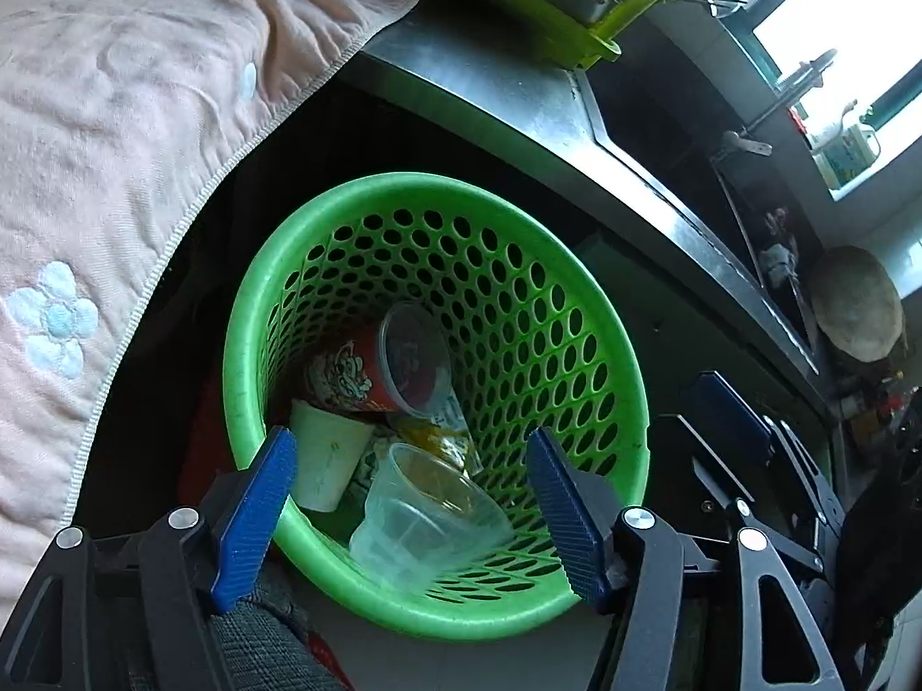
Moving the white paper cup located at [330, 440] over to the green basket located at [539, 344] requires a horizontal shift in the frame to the right.
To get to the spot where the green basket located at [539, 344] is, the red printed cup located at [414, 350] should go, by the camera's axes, 10.2 centimetres to the right, 0.5 centimetres up and 1.4 centimetres back.
